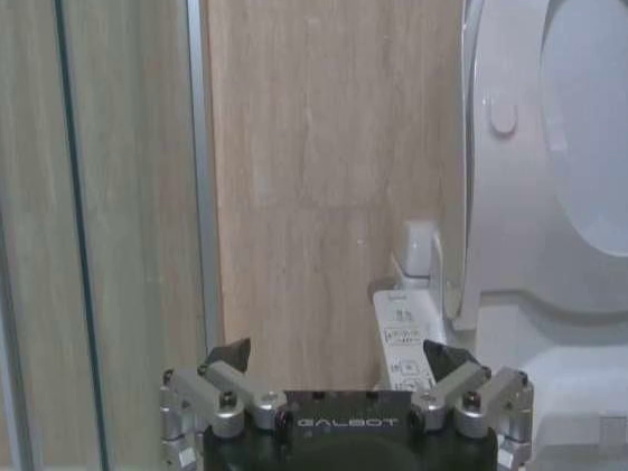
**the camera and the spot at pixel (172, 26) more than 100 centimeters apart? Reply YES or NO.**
NO.

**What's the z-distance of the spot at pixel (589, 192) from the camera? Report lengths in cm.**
48.1 centimeters.

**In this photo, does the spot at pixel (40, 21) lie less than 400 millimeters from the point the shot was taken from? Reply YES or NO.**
NO.

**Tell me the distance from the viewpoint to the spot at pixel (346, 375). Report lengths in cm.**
83.0 centimeters.

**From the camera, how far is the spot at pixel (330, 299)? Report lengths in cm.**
80.4 centimeters.

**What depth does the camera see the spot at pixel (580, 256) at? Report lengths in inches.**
17.0 inches.

